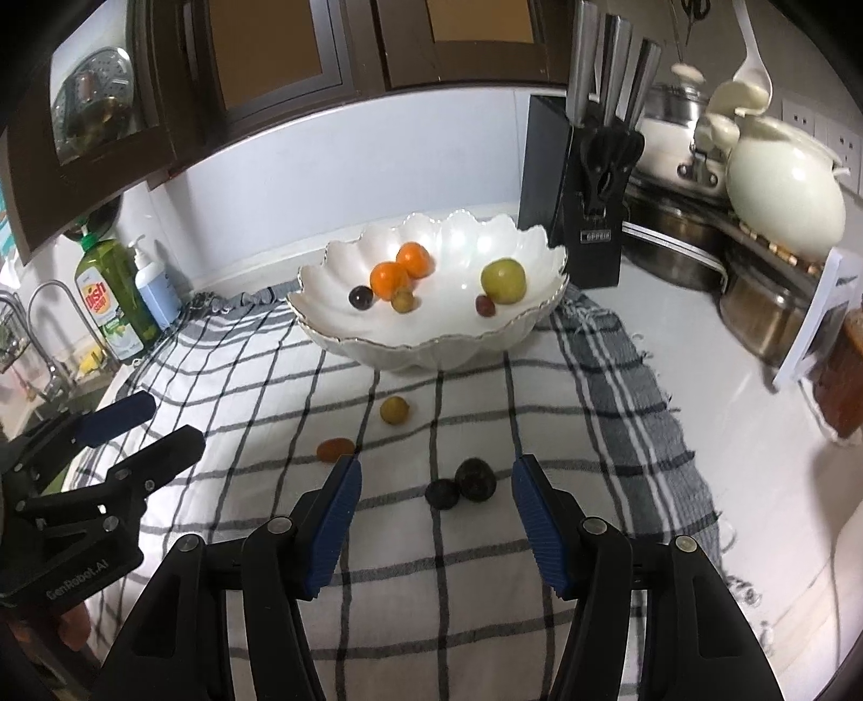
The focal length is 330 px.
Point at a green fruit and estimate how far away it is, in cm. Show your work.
Pixel: (505, 283)
Edge pixels: (480, 281), (526, 281)
Size in pixels = 526 − 480 = 46 px
Physical size ≈ 4.7 cm
Depth = focal length × physical size / size in pixels = 330 × 4.7 / 46 = 33.7 cm
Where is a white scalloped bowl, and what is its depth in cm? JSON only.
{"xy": [447, 324], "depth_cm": 33.3}
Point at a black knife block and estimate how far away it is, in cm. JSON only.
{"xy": [555, 181], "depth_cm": 29.2}
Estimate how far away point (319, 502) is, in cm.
8.8
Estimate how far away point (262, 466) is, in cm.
24.1
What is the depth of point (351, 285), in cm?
39.2
